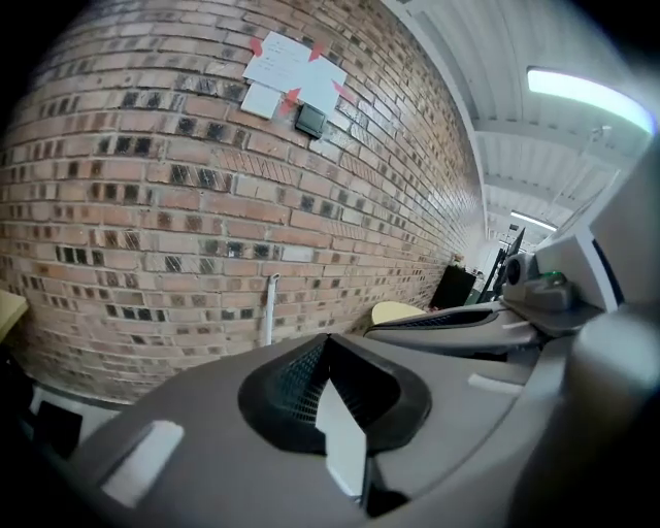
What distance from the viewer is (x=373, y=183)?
0.61m

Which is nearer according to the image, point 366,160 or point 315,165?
point 315,165

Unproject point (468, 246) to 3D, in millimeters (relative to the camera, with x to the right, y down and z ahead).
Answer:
(2829, -314, 2578)

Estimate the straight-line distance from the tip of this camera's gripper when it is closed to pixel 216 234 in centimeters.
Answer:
43.8

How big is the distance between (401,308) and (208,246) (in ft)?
3.86

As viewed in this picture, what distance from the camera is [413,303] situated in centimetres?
151.9

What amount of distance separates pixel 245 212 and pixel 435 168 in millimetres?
1194

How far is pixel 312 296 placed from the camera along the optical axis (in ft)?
2.17

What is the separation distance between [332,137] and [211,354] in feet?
3.02

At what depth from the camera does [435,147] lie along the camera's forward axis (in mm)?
791

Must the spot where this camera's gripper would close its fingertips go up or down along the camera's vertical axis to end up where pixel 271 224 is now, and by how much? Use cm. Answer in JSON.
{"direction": "up", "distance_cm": 17.0}

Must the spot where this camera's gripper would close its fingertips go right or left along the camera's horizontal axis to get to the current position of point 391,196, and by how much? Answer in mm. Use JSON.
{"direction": "right", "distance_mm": 291}

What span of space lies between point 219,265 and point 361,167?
0.61 metres

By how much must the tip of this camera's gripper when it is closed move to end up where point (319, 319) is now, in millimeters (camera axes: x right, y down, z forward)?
(-66, 229, 633)

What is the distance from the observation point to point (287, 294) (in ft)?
1.91

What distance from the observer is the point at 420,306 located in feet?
5.75

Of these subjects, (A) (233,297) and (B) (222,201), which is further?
(A) (233,297)

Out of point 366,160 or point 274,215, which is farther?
point 366,160

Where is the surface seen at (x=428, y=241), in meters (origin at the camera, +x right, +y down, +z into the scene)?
(0.817, -0.171, 1.175)

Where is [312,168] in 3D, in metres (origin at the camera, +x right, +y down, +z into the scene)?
(-0.057, -0.300, 0.452)

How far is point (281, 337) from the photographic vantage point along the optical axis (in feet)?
2.12

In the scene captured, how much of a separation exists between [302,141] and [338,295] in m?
0.65

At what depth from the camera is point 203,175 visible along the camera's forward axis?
297mm

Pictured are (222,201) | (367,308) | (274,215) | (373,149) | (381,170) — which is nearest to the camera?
(222,201)

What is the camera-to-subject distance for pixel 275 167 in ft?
1.28

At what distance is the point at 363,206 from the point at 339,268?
11.35 inches

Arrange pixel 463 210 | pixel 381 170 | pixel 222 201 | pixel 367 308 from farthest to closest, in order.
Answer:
pixel 463 210 → pixel 367 308 → pixel 381 170 → pixel 222 201
